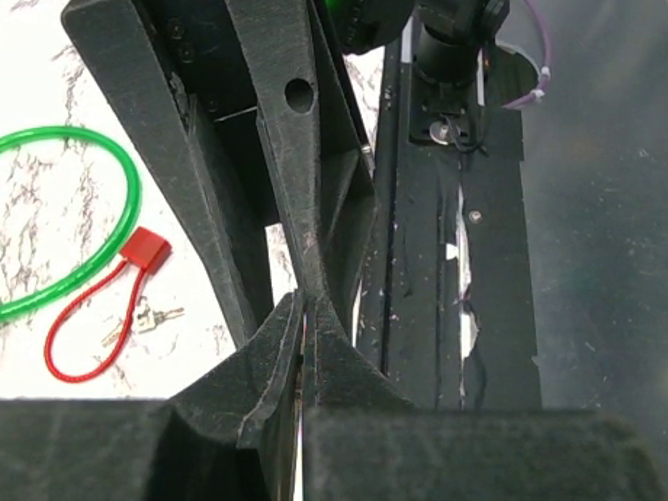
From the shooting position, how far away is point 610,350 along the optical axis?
0.473 m

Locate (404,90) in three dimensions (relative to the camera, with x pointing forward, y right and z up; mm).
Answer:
(596, 74, 168)

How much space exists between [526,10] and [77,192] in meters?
0.536

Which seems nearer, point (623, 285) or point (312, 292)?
point (312, 292)

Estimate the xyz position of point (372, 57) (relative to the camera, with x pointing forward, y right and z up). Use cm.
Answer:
(62.1, 4.2, 21.3)

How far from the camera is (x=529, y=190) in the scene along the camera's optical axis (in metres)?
0.544

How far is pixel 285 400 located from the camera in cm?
8.2

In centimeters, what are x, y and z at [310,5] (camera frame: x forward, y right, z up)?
(15.2, -0.7, 6.6)

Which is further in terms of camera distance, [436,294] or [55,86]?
[55,86]

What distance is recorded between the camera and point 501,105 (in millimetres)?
593

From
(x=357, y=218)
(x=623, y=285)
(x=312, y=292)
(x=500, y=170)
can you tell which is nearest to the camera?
(x=312, y=292)

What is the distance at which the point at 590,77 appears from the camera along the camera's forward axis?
0.615m

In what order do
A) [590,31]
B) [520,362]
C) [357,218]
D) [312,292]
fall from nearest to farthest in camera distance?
1. [312,292]
2. [357,218]
3. [520,362]
4. [590,31]

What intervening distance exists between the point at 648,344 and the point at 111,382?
1.449ft

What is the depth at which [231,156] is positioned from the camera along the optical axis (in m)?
0.192

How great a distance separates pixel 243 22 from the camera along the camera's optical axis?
0.485 feet

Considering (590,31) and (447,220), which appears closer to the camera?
(447,220)

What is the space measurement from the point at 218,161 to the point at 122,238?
1.189 feet

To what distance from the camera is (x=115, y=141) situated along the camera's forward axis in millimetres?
555

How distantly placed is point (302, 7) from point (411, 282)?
0.371 metres

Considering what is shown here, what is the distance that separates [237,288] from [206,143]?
0.045 metres

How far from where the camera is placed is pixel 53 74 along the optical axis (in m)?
0.599

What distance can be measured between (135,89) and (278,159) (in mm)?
44
